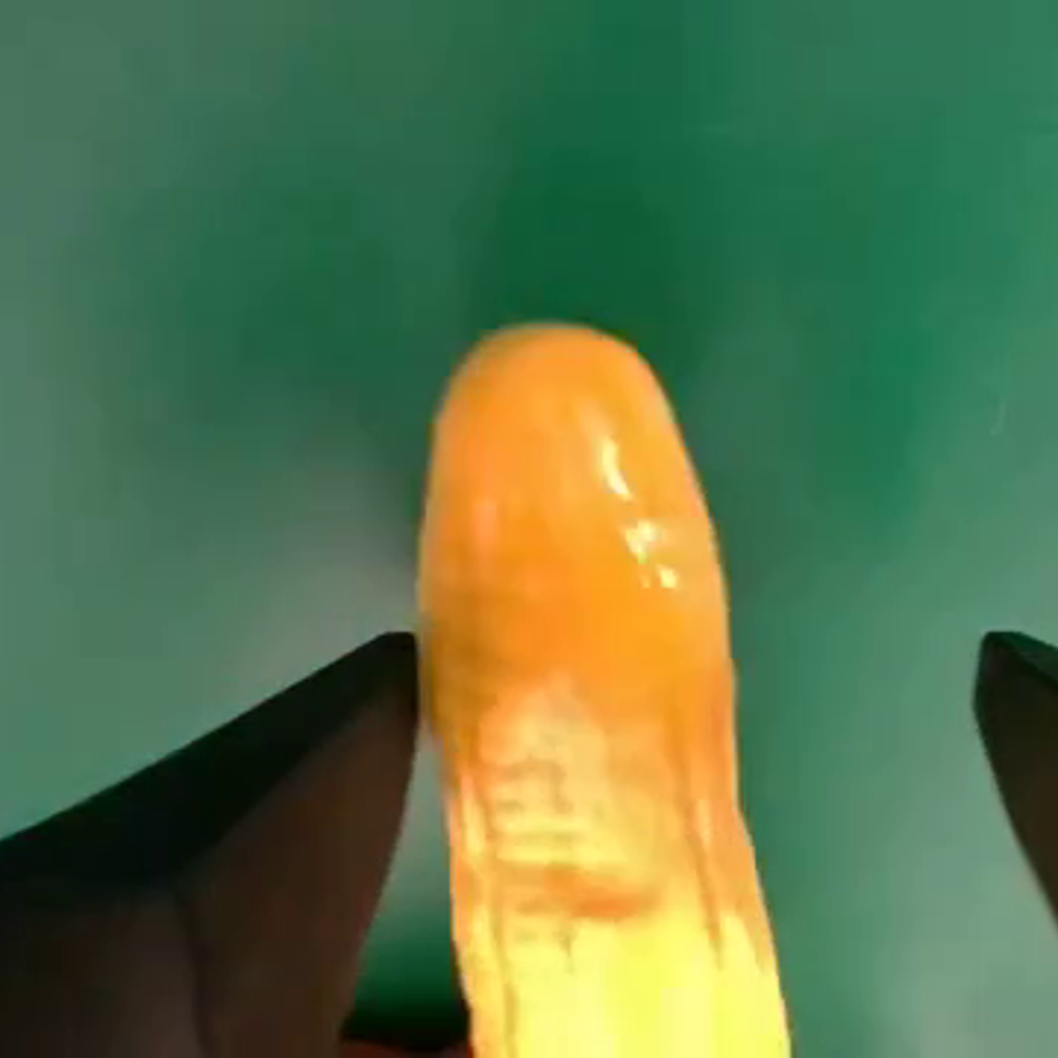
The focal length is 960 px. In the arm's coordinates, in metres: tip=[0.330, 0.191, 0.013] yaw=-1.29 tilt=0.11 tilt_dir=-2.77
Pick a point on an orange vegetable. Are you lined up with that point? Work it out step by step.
Orange vegetable: pixel (577, 677)
Going straight down, the gripper lands at: (723, 687)
Error right in the image ≈ -0.016 m
Error up in the image ≈ 0.009 m
Image right, in the arm's axes = (cos(yaw), sin(yaw)) = (cos(-1.29), sin(-1.29)) = (0.277, -0.961)
Image up, in the arm's axes = (-sin(yaw), cos(yaw)) = (0.961, 0.277)
Move = error right × image right + error up × image up = -0.016 × (0.277, -0.961) + 0.009 × (0.961, 0.277) = (0.004, 0.018) m
Goal = tip + move = (0.330, 0.191) + (0.004, 0.018) = (0.334, 0.209) m
Distance to move = √(0.004² + 0.018²) = 0.018 m
Lined up (within 0.02 m)? 0.018 < 0.02, so yes
